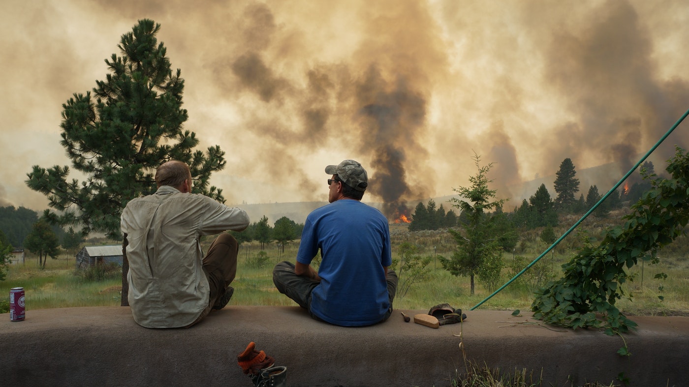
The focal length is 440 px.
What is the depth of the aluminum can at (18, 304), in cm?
334.2
